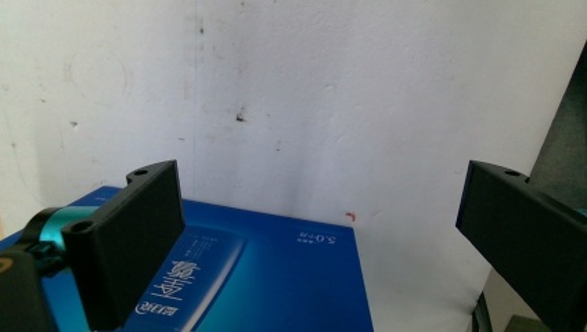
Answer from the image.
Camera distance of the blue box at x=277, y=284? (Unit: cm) about 19.9 cm
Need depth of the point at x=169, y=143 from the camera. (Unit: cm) about 27.3 cm
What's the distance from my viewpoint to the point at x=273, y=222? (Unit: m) about 0.273 m
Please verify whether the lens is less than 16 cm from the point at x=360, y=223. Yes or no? no
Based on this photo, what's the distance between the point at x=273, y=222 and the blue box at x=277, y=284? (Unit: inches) about 3.1 in
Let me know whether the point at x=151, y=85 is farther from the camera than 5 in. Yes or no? yes
